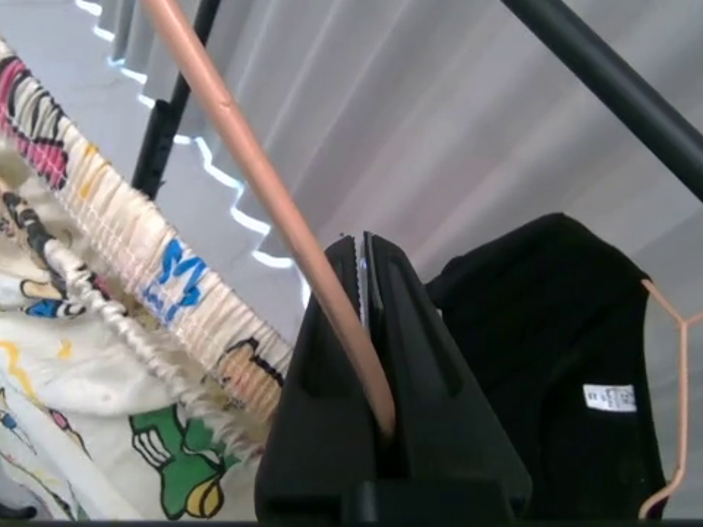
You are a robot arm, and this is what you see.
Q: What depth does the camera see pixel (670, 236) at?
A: Maybe 83.8 centimeters.
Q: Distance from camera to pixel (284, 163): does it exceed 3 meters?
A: no
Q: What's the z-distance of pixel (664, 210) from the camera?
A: Pixel (664, 210) sits about 83.1 centimeters away.
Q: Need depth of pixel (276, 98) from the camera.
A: Close to 142.6 centimeters.
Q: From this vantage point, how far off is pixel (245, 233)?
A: Roughly 158.3 centimeters from the viewpoint.
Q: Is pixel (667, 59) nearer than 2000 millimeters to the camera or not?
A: yes
